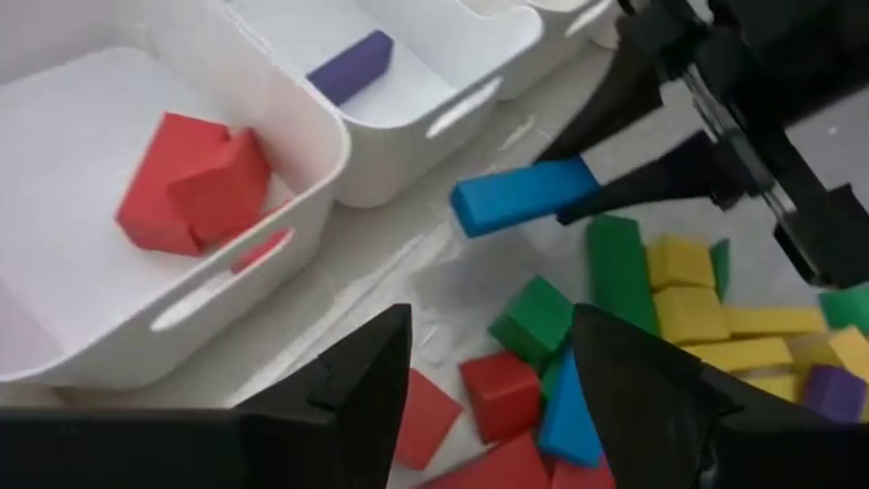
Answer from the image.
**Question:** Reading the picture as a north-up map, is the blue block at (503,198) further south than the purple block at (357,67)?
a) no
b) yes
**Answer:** b

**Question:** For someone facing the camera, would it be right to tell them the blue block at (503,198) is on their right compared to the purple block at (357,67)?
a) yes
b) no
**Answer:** b

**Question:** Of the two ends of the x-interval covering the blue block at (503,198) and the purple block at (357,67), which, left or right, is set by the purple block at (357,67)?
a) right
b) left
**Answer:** b

